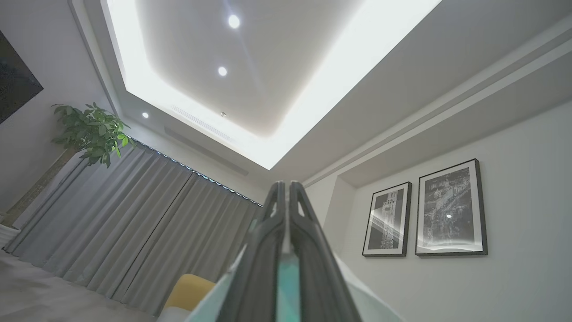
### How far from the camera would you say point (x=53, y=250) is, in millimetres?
2586 mm.

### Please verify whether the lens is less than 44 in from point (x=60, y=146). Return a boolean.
False

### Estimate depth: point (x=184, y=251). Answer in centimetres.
321.6 cm.

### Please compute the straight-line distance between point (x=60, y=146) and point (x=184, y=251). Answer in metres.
2.034 m.

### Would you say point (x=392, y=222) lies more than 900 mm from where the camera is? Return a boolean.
True

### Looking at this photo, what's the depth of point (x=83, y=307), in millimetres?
2015 mm.

